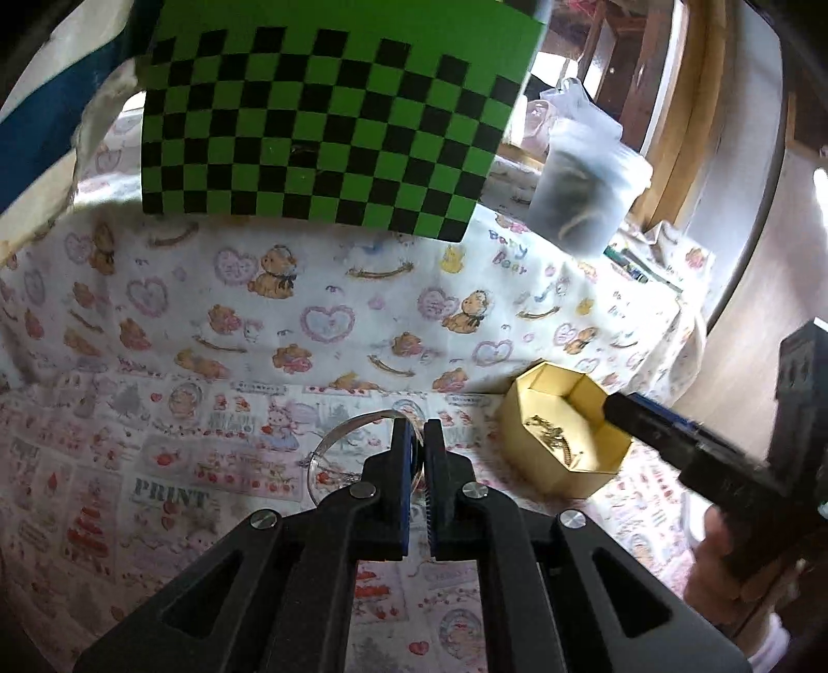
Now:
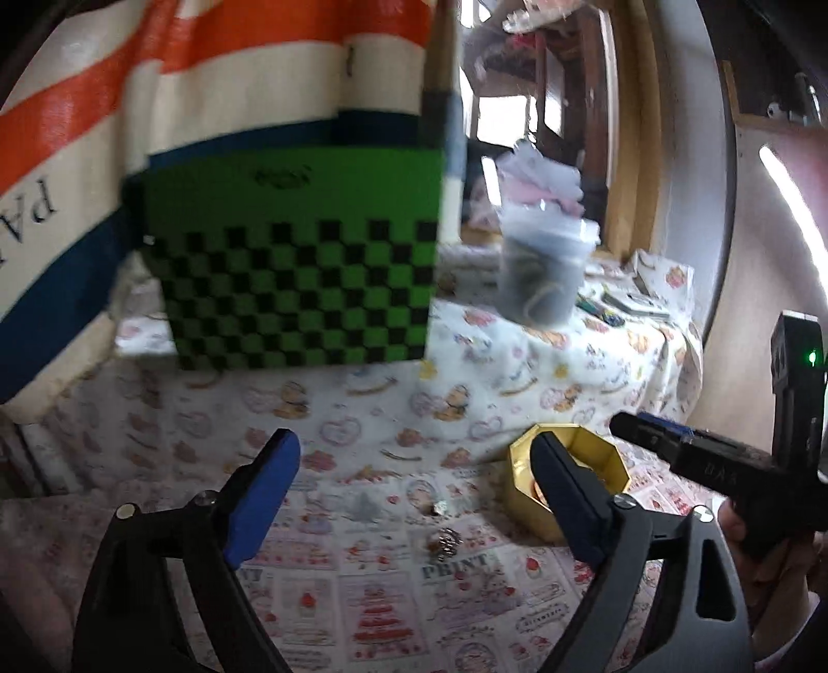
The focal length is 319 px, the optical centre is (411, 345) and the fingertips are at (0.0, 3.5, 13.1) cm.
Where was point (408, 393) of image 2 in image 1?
[421, 286]
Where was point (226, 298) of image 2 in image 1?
[229, 113]
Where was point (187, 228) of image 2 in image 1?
[208, 25]
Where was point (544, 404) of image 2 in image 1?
[557, 340]
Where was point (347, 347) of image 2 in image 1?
[371, 202]
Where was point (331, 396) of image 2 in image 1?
[328, 273]
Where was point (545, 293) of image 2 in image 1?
[587, 218]
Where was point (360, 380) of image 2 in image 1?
[370, 259]
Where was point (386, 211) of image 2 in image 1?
[466, 53]
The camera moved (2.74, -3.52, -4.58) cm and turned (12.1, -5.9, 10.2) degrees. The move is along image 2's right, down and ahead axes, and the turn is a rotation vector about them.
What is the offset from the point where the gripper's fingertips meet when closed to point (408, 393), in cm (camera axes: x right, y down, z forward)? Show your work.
Same point in image 1: (421, 286)
Lens distortion: small
Without the rotation = (421, 286) rotated by (-12.1, 5.9, -10.2) degrees = (449, 350)
Disparity in y = 350 − 393 = -43 px
Pixels from centre = 350 − 345 = 5 px
Depth = (focal length × move down − pixels from centre × move ahead) ÷ disparity = (319 × (-3.52) − 5 × (-4.58)) ÷ (-43) = (-1122.88 − (-22.9)) ÷ (-43) = -1099.98 ÷ (-43) = 25.6 cm
Right of the camera = (x − centre x) × depth ÷ focal length = (408 − 411) × 25.6 ÷ 319 = -0.2 cm
Down from the camera = (y − centre y) × depth ÷ focal length = (393 − 345) × 25.6 ÷ 319 = 3.9 cm
From the fingertips = (right, down, depth) − fingertips = (-0.2, 3.9, 25.6) − (0.0, 3.5, 13.1) = (-0.2, 0.4, 12.5) cm
Between the fingers? no
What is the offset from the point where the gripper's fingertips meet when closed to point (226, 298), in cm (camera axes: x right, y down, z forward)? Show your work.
Same point in image 1: (229, 113)
Lens distortion: too large to triangulate
Depth by eye ≈ 16.4 cm
Right of the camera ≈ -11.0 cm
Down from the camera ≈ -2.8 cm
From the fingertips = (right, down, depth) − fingertips = (-11.0, -2.8, 16.4) − (0.0, 3.5, 13.1) = (-11.0, -6.3, 3.3) cm
Between the fingers? no
